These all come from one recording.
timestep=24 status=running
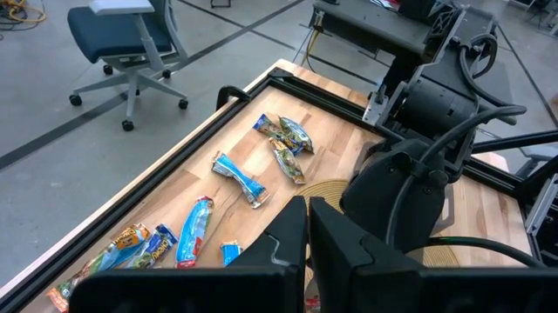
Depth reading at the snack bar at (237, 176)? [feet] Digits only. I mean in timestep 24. 1.7
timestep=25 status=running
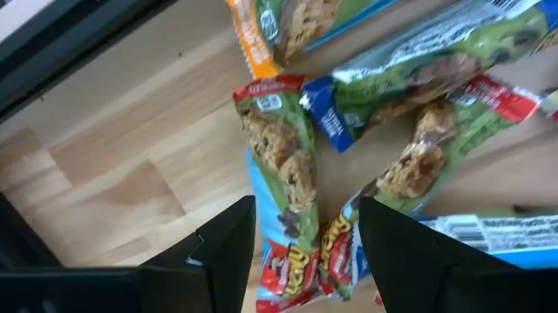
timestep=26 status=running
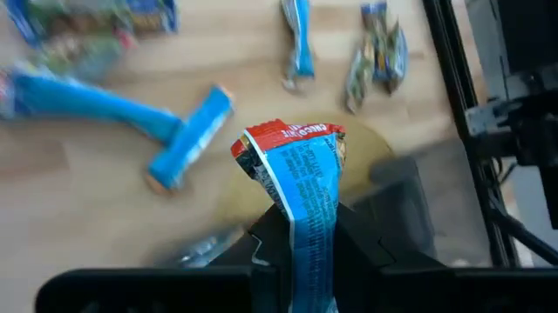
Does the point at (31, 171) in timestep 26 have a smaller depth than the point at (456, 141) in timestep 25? no
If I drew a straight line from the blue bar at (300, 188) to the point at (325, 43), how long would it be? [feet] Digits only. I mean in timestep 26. 1.3
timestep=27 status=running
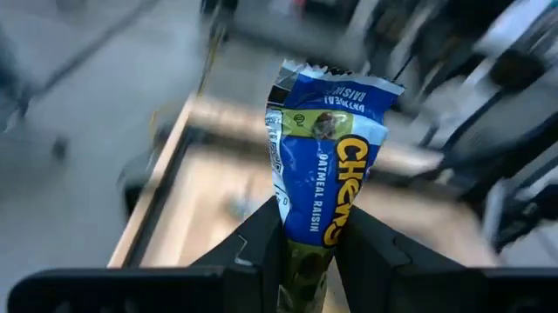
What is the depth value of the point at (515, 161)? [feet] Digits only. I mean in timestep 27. 2.1
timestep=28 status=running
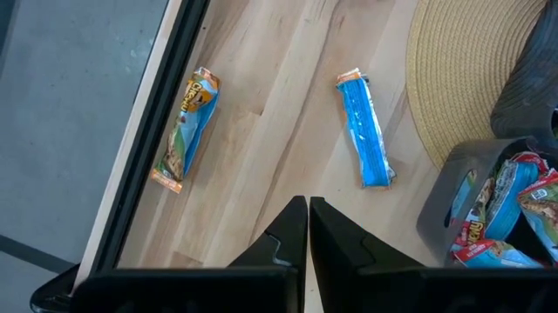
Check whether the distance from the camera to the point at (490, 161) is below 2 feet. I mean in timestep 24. no
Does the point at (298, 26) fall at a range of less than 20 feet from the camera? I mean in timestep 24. yes
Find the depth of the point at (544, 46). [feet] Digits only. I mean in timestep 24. 16.5
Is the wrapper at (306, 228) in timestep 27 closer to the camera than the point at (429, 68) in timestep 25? yes
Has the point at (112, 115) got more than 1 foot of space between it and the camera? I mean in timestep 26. no
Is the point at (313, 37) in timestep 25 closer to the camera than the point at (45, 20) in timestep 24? yes
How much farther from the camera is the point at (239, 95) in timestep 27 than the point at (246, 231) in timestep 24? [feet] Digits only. 5.9
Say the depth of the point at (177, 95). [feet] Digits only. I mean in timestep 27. 6.8
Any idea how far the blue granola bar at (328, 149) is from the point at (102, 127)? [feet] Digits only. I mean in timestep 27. 6.3
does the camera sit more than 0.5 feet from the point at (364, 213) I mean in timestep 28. yes
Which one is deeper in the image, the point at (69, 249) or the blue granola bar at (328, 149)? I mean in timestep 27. point at (69, 249)
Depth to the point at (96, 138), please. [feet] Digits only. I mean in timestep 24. 5.2
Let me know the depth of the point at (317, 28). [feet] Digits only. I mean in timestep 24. 3.6
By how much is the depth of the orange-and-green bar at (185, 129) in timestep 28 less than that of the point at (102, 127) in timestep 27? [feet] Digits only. 4.5
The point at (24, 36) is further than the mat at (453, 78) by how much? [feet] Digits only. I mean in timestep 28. 2.8
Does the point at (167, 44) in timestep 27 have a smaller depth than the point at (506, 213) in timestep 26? no
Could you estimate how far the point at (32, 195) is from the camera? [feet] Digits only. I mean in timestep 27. 4.2
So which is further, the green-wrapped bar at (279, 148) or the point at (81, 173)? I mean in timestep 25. point at (81, 173)
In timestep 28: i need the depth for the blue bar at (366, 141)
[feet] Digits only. 0.9
